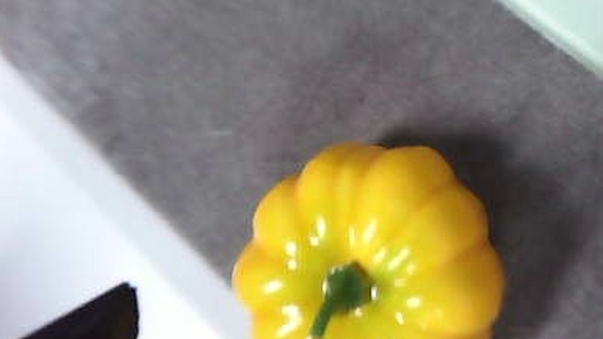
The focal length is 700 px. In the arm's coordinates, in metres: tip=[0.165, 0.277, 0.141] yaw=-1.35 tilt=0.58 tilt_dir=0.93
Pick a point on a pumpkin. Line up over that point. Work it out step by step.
Pumpkin: at (370, 284)
Going straight down, the gripper lands at: (503, 254)
Error right in the image ≈ -0.033 m
Error up in the image ≈ -0.009 m
Image right, in the arm's axes = (cos(yaw), sin(yaw)) = (cos(-1.35), sin(-1.35)) = (0.219, -0.976)
Image up, in the arm's axes = (-sin(yaw), cos(yaw)) = (0.976, 0.219)
Move = error right · image right + error up · image up = -0.033 · (0.219, -0.976) + (-0.009) · (0.976, 0.219) = (-0.016, 0.030) m
Target = tip + move = (0.165, 0.277) + (-0.016, 0.030) = (0.149, 0.307) m
Length of the move = √((-0.016)² + 0.030²) = 0.034 m
Lined up already (within 0.02 m)? 0.034 ≥ 0.02, so no
